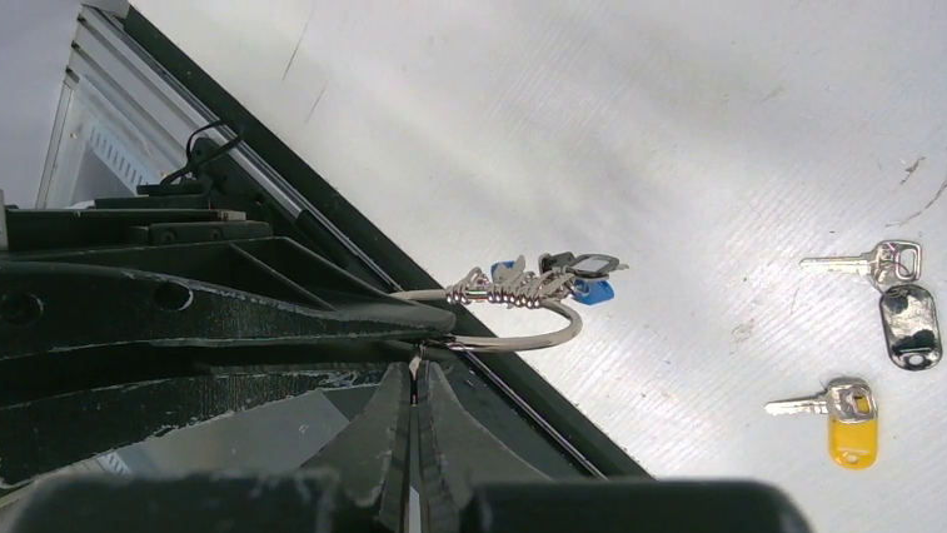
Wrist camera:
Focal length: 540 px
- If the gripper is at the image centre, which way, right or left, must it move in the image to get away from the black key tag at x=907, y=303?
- left
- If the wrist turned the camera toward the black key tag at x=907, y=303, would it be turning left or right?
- right
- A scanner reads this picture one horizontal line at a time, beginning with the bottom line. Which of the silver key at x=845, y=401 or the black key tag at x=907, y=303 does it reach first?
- the silver key
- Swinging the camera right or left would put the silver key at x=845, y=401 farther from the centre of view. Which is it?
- left
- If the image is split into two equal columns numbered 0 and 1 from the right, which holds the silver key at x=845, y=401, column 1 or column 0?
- column 0
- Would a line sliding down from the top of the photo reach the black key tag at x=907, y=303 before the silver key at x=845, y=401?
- yes
